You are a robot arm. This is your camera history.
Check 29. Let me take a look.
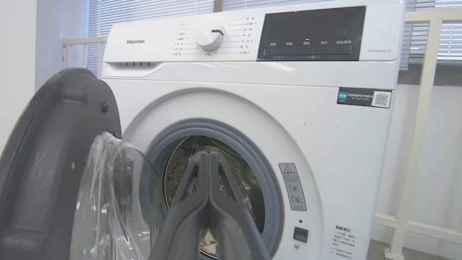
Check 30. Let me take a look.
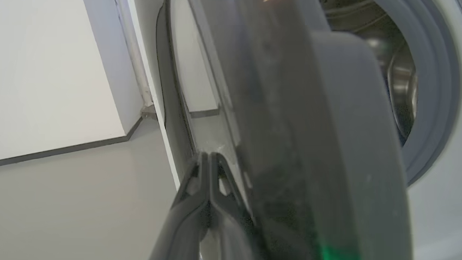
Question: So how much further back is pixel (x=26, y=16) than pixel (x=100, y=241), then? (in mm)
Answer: Approximately 377 mm

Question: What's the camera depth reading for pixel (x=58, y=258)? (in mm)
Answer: Approximately 721 mm

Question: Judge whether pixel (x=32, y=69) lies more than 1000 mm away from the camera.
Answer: Yes

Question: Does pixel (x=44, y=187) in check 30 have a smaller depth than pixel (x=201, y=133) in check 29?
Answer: No

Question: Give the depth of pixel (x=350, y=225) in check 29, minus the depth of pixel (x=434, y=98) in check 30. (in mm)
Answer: 146 mm

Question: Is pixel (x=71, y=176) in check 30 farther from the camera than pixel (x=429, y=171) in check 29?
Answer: Yes

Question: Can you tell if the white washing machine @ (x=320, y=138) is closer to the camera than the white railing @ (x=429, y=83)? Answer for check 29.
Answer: Yes

